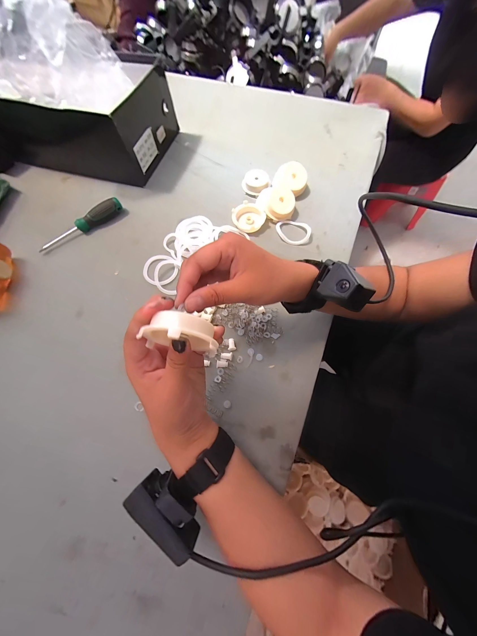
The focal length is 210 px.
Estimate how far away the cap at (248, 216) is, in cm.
38.6
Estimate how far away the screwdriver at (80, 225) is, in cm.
38.6
